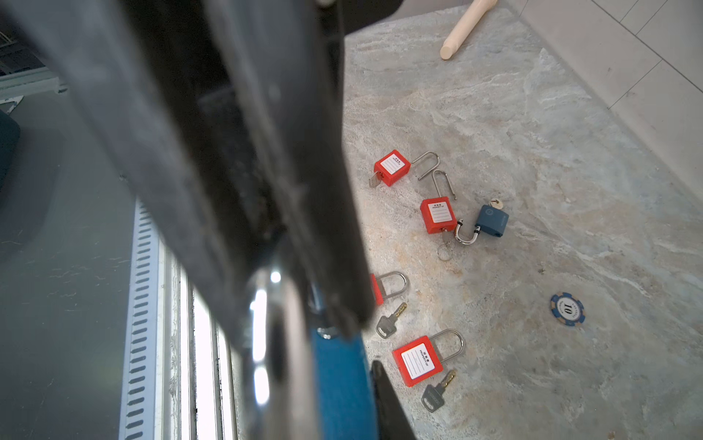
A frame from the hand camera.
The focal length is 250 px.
Query: How far does the hand need to go straight ahead to be even with the poker chip?
Result: 183 mm
Query: How far are you from the blue padlock? Measure from the fingertips.
Result: 40 mm
Query: Check whether the poker chip lies right of the TCP. Reply YES or NO.
Result: YES
